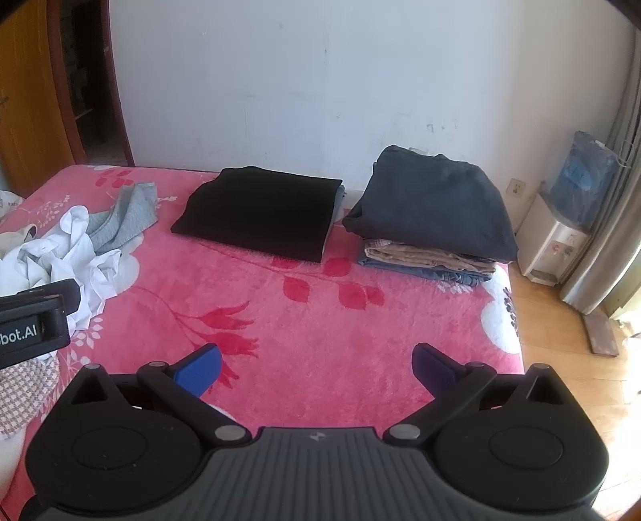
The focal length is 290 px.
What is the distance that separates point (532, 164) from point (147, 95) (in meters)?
1.990

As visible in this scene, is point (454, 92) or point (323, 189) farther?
point (454, 92)

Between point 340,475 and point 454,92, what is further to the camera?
point 454,92

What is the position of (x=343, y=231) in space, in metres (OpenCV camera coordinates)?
(0.045, -0.079, 0.546)

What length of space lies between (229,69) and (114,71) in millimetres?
808

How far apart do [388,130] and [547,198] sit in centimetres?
80.1

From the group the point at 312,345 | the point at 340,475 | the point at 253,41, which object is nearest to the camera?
the point at 340,475

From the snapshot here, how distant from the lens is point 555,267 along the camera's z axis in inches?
43.45

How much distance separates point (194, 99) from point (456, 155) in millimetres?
1284

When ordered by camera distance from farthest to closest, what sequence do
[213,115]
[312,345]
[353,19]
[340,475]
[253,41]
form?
[213,115]
[253,41]
[353,19]
[312,345]
[340,475]

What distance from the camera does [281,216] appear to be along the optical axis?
1.778ft

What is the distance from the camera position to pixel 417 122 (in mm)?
1090

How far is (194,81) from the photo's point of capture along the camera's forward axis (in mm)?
1146

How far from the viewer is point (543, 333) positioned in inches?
38.48

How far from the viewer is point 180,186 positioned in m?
0.643

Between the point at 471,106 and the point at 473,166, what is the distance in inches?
28.13

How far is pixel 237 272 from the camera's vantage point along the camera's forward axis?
18.53 inches

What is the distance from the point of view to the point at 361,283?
1.531ft

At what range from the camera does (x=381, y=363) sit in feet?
1.227

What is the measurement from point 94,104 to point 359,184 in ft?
8.542

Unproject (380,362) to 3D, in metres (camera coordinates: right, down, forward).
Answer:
(0.081, 0.116, 0.375)

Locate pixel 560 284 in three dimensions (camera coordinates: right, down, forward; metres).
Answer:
(1.212, 0.052, 1.130)

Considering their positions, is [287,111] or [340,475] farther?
[287,111]
